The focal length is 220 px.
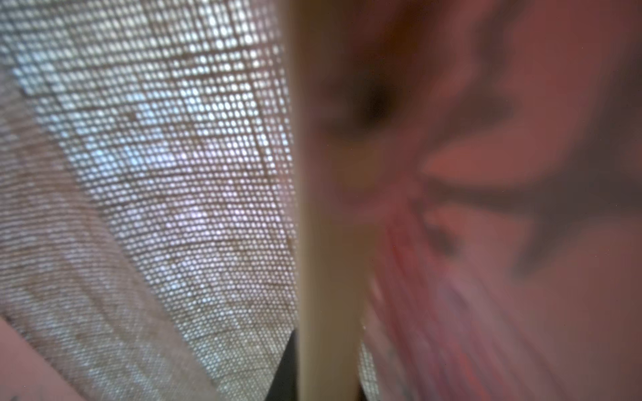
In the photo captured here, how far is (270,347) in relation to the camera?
0.244m

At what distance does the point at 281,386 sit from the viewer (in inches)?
2.62

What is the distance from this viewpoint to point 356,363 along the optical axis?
2.84 inches
